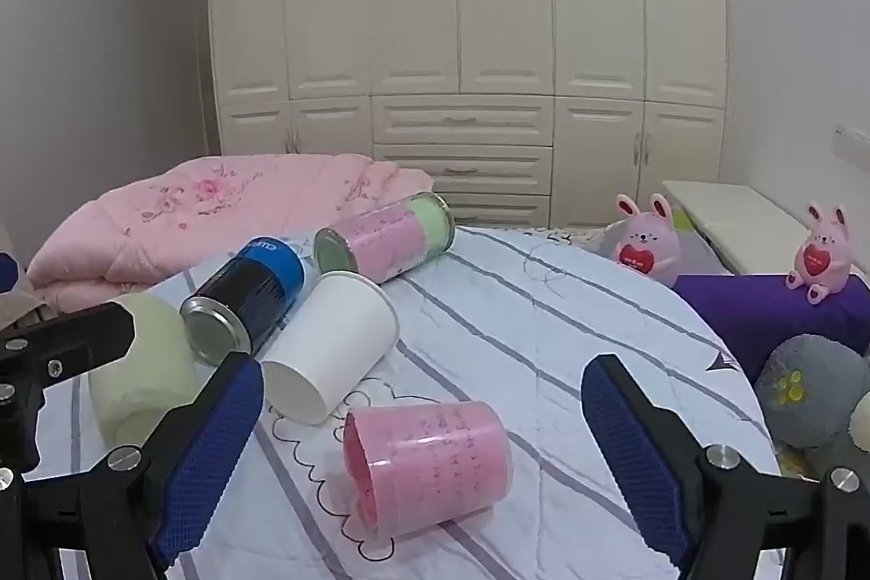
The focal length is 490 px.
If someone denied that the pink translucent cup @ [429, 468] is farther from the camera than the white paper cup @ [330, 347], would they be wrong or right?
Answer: right
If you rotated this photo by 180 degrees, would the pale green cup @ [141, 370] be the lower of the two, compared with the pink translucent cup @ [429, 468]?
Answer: yes
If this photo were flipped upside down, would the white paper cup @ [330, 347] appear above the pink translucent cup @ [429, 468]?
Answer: no
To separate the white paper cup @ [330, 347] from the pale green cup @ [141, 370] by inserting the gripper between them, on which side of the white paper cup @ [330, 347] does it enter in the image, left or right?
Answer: left
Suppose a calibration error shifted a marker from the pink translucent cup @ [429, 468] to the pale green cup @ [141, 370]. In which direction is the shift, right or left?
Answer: left
